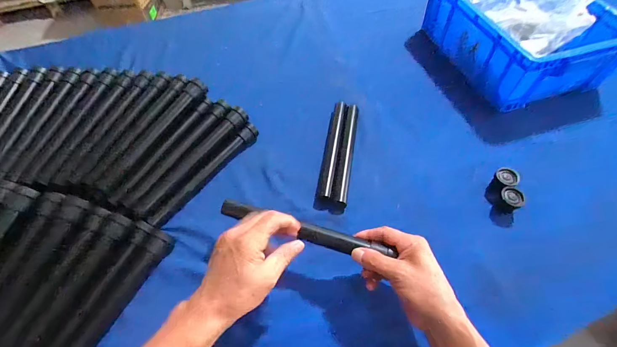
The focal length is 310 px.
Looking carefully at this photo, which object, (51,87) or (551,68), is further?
(51,87)

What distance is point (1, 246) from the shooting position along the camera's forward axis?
423 millimetres

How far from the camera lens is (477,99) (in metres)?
0.631

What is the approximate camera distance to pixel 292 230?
14.25 inches

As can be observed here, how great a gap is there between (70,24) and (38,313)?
238.7 centimetres

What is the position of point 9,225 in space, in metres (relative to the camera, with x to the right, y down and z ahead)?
(-0.419, 0.074, 0.431)

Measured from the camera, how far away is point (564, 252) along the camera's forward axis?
14.44 inches

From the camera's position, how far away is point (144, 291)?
45.0 cm

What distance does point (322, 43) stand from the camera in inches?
29.89

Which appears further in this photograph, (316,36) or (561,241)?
(316,36)

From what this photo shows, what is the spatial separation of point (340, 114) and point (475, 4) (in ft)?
1.176

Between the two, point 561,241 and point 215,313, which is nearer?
point 215,313

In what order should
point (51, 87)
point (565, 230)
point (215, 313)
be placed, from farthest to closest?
1. point (51, 87)
2. point (565, 230)
3. point (215, 313)

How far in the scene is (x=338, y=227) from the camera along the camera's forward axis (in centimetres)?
48.7

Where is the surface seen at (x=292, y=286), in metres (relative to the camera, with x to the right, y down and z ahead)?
(-0.024, 0.170, 0.464)

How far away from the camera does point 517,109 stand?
0.584m

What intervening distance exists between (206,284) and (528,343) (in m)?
0.473

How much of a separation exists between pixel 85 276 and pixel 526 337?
641 millimetres

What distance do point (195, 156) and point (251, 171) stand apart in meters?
0.097

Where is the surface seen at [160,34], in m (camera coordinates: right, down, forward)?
(-0.366, -0.344, 0.763)

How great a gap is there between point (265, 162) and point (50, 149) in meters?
0.354

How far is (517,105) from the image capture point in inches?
22.68

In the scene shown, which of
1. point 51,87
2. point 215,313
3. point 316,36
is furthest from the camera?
point 316,36
